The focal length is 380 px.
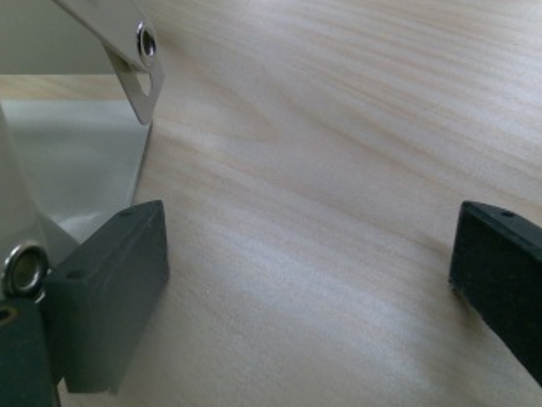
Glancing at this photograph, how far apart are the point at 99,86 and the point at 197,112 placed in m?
0.040

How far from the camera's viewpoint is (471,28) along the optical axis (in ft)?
0.505

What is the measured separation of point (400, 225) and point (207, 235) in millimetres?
58

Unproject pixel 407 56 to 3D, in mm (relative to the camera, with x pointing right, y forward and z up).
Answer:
(54, 147, 58)

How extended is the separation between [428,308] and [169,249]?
74mm

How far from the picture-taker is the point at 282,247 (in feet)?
0.361

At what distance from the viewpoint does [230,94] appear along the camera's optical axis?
0.139 m

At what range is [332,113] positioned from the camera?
5.26 inches

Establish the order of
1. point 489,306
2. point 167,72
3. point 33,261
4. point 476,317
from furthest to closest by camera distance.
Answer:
point 167,72, point 476,317, point 489,306, point 33,261

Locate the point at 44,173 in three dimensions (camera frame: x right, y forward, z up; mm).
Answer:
(-73, 122, 10)

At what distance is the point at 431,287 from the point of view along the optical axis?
0.340ft

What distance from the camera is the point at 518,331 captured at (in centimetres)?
7.1

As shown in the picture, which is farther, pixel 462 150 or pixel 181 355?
pixel 462 150

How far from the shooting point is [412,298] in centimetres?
10.2

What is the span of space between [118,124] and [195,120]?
0.027m

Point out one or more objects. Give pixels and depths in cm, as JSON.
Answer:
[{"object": "riveted metal strip", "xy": [19, 261], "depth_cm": 5.5}]

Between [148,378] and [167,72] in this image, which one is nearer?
[148,378]

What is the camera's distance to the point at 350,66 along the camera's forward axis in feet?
0.474
